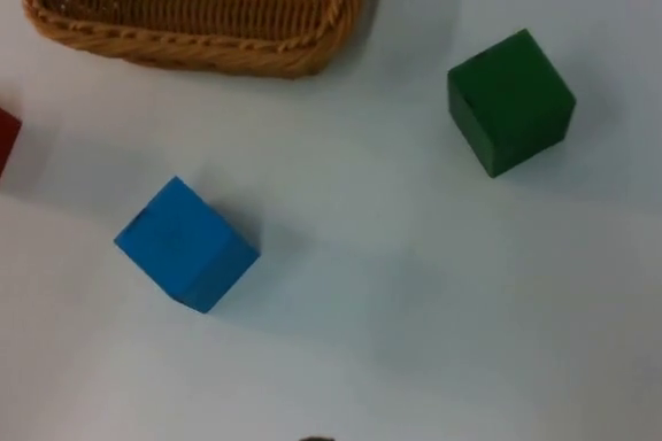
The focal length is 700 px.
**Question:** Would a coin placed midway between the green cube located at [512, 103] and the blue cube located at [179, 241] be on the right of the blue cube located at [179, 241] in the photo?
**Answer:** Yes

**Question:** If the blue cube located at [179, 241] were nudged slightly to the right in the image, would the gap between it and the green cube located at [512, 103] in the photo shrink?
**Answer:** Yes

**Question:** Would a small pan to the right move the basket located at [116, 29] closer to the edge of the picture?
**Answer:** Yes

